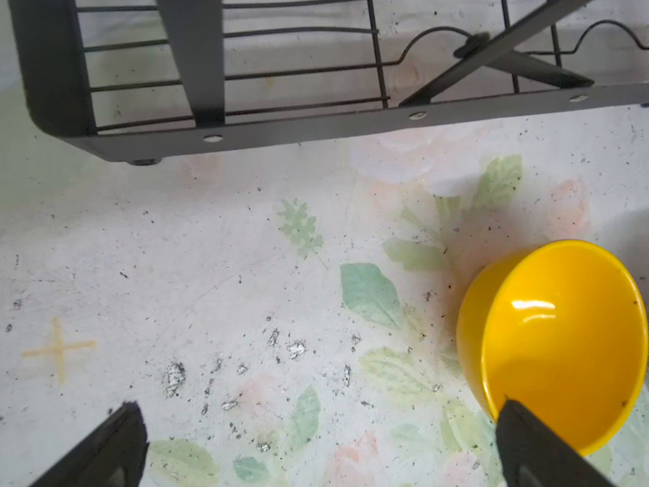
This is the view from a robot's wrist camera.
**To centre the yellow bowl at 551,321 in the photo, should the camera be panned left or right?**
right

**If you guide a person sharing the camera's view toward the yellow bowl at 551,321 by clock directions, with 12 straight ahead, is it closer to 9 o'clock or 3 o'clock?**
3 o'clock

